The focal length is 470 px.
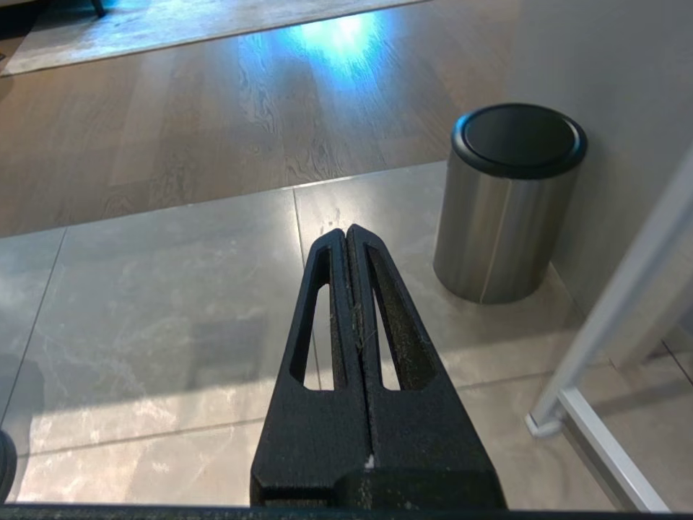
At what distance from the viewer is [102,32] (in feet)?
6.34

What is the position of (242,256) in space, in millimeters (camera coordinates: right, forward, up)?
(-231, 1015, 6)

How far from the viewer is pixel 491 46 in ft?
5.13

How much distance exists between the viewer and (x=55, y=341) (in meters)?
0.90

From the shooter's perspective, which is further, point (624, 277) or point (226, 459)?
point (226, 459)

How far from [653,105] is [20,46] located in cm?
234.4

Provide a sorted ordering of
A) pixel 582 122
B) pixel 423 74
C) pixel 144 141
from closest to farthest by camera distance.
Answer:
1. pixel 582 122
2. pixel 144 141
3. pixel 423 74

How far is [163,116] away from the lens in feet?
4.71

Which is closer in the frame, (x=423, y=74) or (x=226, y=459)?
(x=226, y=459)

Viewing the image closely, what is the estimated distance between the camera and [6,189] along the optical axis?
125.1 centimetres

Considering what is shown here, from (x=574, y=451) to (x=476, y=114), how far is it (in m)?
0.56

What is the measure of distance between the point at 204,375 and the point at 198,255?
0.31 m

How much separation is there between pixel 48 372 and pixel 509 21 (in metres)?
1.77

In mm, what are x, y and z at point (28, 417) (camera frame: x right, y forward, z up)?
(-576, 791, -285)

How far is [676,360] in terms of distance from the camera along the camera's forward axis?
0.80 metres

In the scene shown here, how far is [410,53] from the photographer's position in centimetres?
157.3

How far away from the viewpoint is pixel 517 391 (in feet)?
2.56
